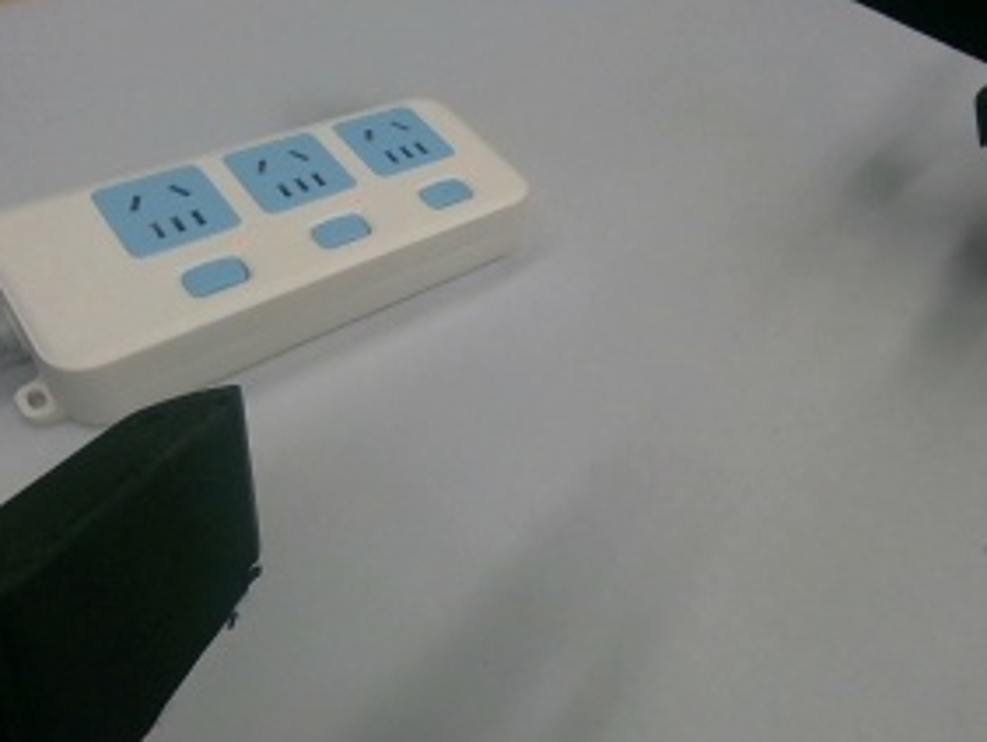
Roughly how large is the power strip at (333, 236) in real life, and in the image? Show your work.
Actual size ~ 16.4 cm
Edge pixels: (18, 327), (522, 183)
Apparent size = sqrt((522 - 18)**2 + (327 - 183)**2) = 524 px
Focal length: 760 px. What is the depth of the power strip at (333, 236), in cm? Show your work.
Distance from the camera = focal length * actual size / apparent size = 760 * 16.4 / 524 = 23.8 cm
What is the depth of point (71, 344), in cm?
20.1
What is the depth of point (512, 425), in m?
0.248
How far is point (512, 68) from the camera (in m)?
0.385
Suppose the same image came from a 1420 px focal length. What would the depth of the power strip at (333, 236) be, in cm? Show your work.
Distance from the camera = focal length * actual size / apparent size = 1420 * 16.4 / 524 = 44.4 cm
